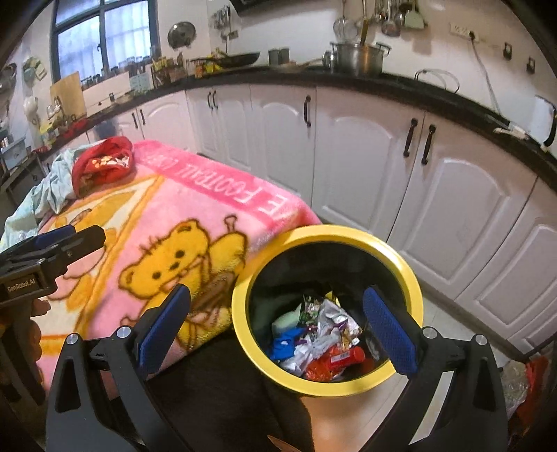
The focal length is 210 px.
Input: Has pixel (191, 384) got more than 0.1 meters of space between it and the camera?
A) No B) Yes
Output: B) Yes
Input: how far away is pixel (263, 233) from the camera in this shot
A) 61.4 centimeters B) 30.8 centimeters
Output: B) 30.8 centimeters
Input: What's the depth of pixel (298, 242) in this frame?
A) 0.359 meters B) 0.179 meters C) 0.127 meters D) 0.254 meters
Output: A) 0.359 meters
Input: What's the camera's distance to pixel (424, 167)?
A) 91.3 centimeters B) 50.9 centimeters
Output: B) 50.9 centimeters
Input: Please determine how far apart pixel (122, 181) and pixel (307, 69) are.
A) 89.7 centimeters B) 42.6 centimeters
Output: A) 89.7 centimeters
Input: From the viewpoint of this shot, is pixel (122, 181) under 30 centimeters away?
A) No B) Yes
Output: A) No
